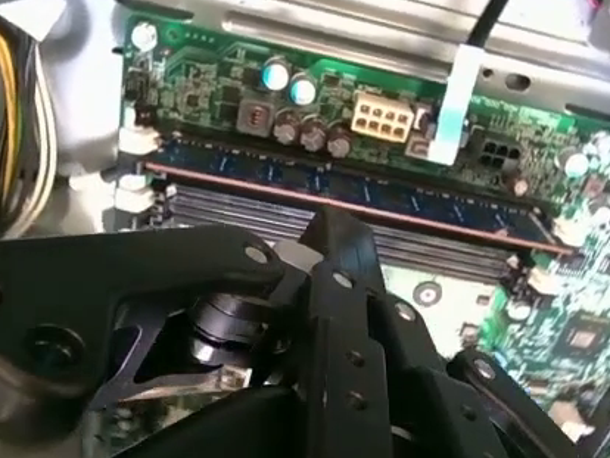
The spot at pixel (x=267, y=455) lies at roughly 7.4 centimeters from the camera.
The spot at pixel (x=283, y=454) sits 7.6 centimeters from the camera.
The spot at pixel (x=416, y=90) lies at roughly 19.5 centimeters from the camera.
